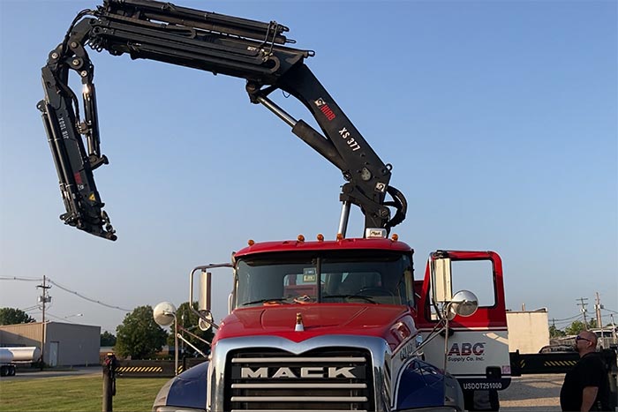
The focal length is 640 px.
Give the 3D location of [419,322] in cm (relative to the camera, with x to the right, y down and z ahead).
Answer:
(144, 151, 830)

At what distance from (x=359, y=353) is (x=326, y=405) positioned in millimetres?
516

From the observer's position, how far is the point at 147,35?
11.5 metres

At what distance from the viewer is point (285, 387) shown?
5.41 meters

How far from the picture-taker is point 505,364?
8969 millimetres

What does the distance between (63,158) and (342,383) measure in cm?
815

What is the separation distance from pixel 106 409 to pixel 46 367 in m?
54.5

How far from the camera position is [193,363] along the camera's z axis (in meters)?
9.02

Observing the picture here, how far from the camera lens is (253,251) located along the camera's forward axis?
746 centimetres

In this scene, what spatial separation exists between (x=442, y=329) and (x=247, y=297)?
7.29 feet

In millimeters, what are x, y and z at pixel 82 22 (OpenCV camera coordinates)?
(-4188, -3396, 11844)

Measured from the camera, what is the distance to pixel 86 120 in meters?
11.9

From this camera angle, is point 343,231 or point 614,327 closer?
point 343,231

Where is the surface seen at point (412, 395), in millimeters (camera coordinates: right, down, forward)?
(929, 1701, 5738)

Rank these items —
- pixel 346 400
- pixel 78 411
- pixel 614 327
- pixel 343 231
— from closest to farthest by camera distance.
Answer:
pixel 346 400 < pixel 343 231 < pixel 78 411 < pixel 614 327

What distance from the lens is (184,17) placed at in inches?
456

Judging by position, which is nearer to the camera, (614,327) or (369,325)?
(369,325)

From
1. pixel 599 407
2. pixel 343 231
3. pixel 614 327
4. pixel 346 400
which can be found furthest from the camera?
pixel 614 327

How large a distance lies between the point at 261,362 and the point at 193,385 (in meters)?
1.03

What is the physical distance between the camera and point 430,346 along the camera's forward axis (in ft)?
29.6

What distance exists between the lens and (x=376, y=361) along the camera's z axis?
17.8ft

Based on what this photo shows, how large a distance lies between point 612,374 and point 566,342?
33443mm
